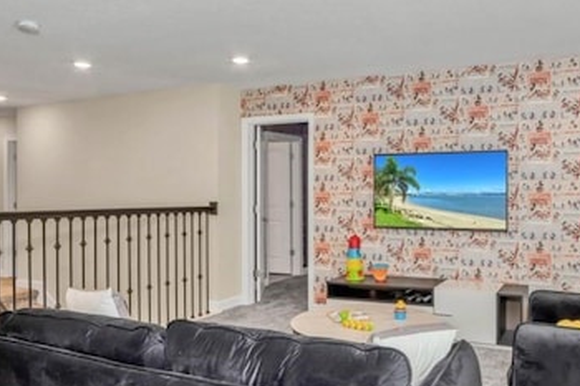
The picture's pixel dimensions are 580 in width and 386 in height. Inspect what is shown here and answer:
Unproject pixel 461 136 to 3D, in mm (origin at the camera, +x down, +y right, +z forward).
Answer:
(-516, 1580, 4806)

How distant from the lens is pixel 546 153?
4406 millimetres

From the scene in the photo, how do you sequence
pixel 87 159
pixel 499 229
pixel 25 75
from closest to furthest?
pixel 499 229
pixel 25 75
pixel 87 159

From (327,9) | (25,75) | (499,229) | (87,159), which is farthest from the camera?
(87,159)

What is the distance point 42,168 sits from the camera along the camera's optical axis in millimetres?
7251

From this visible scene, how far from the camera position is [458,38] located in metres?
3.92

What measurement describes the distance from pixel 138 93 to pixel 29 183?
210 centimetres

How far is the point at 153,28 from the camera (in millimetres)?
3997

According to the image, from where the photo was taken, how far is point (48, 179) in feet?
23.6

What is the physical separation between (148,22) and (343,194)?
2.47 metres

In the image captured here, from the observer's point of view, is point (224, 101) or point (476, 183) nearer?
point (476, 183)

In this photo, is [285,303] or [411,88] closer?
[411,88]

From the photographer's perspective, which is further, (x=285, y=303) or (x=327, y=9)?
(x=285, y=303)

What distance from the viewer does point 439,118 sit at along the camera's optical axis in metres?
4.92

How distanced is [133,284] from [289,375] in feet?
16.1

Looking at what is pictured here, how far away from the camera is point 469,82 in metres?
4.77

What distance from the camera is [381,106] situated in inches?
206

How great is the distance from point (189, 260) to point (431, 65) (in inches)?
124

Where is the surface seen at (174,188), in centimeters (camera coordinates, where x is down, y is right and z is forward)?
(-4, -121, 611)

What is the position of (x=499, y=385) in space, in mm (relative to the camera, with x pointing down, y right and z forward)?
(1221, 1331, 3224)

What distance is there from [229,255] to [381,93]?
7.76 ft

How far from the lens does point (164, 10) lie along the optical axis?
11.8 ft

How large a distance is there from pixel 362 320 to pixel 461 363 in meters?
1.67
